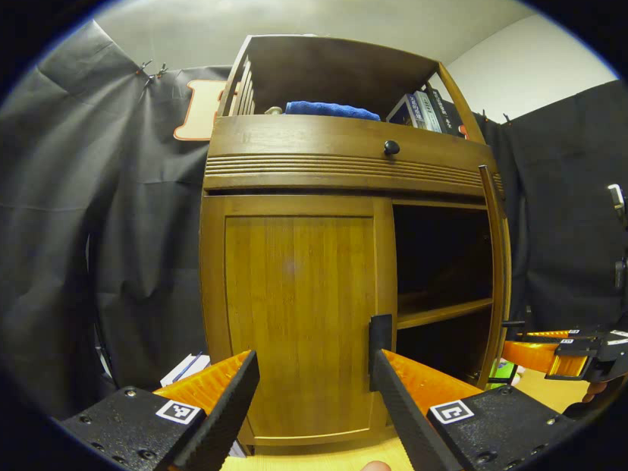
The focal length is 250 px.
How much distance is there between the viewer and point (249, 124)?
1.087ft

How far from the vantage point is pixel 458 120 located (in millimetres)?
712

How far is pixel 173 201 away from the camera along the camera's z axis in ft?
2.08

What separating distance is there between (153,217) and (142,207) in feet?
0.17

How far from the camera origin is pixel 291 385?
282mm

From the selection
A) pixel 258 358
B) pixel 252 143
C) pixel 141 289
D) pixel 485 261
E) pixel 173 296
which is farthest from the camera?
pixel 173 296

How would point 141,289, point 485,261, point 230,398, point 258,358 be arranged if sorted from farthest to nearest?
1. point 141,289
2. point 485,261
3. point 258,358
4. point 230,398

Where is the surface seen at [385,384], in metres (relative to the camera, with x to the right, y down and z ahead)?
(0.040, 0.096, 0.109)

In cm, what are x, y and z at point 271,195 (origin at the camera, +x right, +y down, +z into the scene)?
(-5.6, -6.0, 31.3)

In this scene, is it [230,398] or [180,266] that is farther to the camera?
[180,266]

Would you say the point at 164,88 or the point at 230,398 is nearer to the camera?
the point at 230,398

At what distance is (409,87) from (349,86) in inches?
7.98

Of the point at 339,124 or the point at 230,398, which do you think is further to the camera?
the point at 339,124

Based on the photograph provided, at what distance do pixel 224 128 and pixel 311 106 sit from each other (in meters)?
0.16

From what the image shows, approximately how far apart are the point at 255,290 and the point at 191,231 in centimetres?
47.4

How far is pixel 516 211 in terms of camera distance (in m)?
0.86

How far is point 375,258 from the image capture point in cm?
32.5

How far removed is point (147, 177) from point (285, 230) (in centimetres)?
59.4

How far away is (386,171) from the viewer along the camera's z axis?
1.117 feet

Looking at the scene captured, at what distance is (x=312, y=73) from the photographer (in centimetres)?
58.7

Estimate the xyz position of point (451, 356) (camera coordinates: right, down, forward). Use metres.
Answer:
(0.387, 0.382, 0.521)

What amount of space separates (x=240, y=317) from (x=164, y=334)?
52.0cm

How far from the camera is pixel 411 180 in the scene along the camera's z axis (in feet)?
1.13
